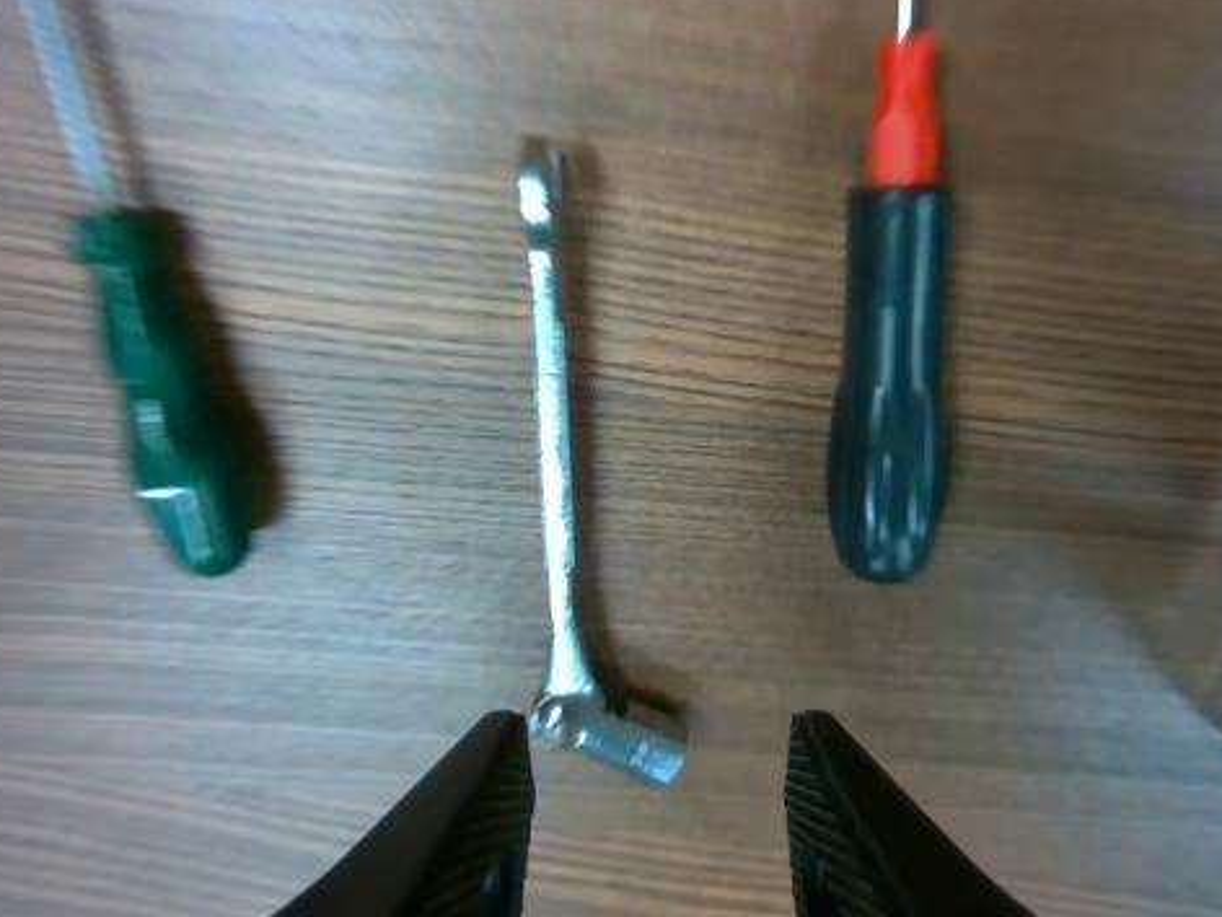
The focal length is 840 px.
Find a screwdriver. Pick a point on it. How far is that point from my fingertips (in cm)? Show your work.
Where the fingertips would meet: pixel (658, 751), depth ≈ 9.5 cm
Screwdriver: pixel (886, 446), depth ≈ 15.4 cm
Forward = object depth - fingertip depth = 15.4 - 9.5 = 5.9 cm
Right of the fingertips ≈ 4.1 cm
Down from the fingertips ≈ -3.5 cm
Total distance = sqrt(forward^2 + right^2 + down^2) = sqrt(5.9^2 + 4.1^2 + (-3.5)^2) = 8.0 cm
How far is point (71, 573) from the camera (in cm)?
19.0
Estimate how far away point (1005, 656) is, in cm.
19.1
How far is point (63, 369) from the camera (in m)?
0.17
